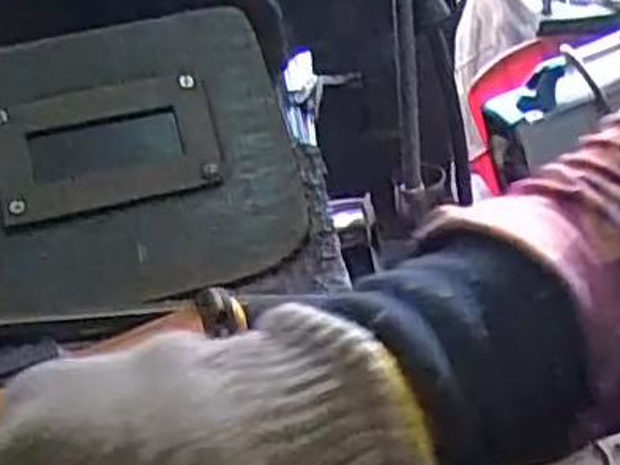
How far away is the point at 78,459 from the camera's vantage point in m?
0.194

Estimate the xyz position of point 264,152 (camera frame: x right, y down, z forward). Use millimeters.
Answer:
(-29, -50, 555)

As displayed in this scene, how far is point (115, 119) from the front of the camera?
0.547 meters

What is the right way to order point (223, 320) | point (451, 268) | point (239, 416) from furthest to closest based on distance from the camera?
point (223, 320) → point (451, 268) → point (239, 416)

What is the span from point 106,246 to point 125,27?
14.7cm

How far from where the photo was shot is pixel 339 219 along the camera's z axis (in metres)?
1.815

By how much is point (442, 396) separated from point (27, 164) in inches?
14.86

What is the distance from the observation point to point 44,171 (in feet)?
1.746

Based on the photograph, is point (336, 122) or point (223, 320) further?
point (336, 122)

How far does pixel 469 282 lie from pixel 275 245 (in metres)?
0.295

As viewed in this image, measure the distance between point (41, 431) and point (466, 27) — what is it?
1.739 m

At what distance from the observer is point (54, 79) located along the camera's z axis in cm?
54.6

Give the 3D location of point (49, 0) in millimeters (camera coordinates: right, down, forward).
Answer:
(-175, -156, 594)

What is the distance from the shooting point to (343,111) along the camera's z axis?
4.859ft

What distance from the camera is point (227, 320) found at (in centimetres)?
45.4

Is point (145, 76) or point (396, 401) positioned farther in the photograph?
point (145, 76)

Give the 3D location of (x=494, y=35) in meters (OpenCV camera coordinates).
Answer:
(0.373, -0.399, 1.804)

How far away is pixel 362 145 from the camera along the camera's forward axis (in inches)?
60.79

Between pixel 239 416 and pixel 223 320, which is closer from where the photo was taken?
pixel 239 416

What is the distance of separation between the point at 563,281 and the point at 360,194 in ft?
4.506

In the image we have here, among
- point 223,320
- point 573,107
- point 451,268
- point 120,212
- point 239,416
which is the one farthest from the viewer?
point 573,107

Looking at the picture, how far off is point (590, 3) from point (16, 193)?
4.445ft

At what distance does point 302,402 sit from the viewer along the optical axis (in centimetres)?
21.7
